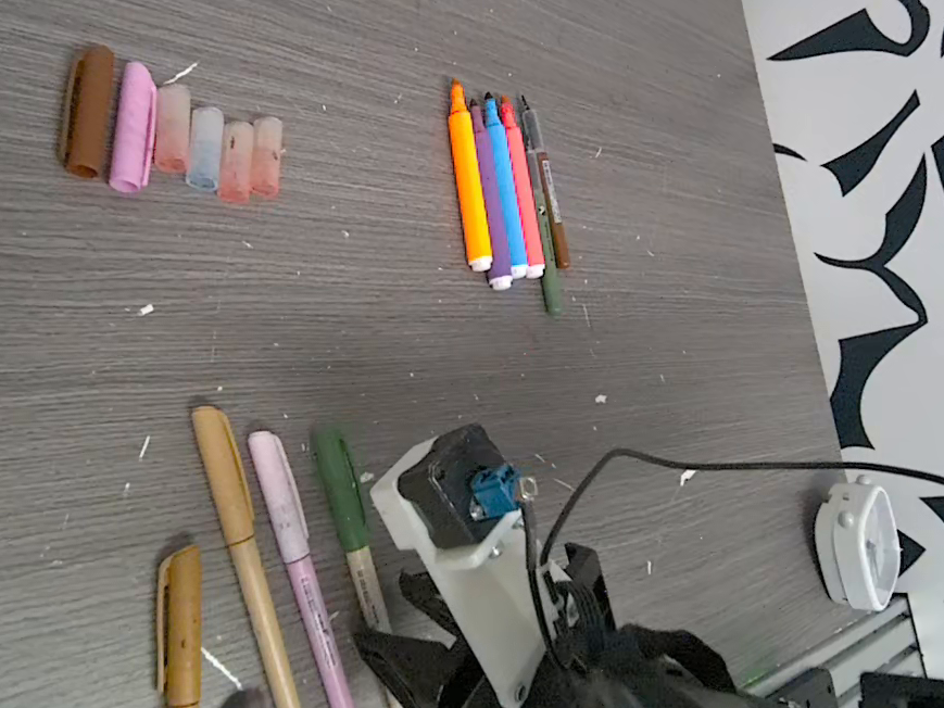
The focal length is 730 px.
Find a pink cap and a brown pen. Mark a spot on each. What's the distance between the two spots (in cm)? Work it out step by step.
Pink cap: pixel (138, 87), depth ≈ 33.8 cm
Brown pen: pixel (543, 181), depth ≈ 52.0 cm
Difference in the image plane ≈ 21.9 cm
Depth difference = 52.0 - 33.8 = 18.2 cm
Distance = √(difference in the image plane² + depth difference²) = √(21.9² + 18.2²) = 28.5 cm
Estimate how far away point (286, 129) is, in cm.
40.2
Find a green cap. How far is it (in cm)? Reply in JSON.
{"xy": [334, 458], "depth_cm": 37.1}
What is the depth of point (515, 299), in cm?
48.9
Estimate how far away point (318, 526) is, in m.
0.362
